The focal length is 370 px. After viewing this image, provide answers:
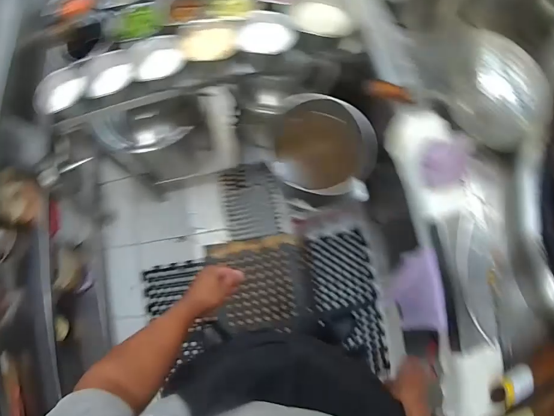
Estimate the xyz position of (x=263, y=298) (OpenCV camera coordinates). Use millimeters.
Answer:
(-45, 341, 1361)

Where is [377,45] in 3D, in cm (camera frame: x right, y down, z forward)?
(23.4, -35.1, 74.1)

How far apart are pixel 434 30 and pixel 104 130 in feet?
3.294

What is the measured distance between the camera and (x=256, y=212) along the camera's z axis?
1.415m

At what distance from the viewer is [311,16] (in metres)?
0.708

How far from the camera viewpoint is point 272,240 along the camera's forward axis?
54.85 inches

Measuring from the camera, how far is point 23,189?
815mm

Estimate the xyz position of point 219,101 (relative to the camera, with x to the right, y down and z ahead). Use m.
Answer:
(-0.175, -0.327, 1.095)

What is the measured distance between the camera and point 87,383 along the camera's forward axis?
389mm

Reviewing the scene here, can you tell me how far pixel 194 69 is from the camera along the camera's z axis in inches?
29.67

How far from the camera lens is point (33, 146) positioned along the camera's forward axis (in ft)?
2.974

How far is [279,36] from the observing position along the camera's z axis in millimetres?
740

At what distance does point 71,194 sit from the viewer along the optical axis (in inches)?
46.33

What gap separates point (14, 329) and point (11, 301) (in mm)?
104
